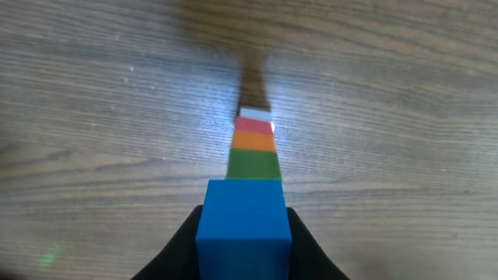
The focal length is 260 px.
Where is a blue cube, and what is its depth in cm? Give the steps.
Pixel: (243, 238)
Edge pixels: (198, 229), (289, 229)
Size in the image = 289 - 198 = 91 px
Actual size ≈ 2.7 cm
Depth = focal length * actual size / size in the image = 260 * 2.7 / 91 = 7.7 cm
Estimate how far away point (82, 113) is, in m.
0.21
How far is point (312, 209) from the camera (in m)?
0.26
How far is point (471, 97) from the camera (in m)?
0.21
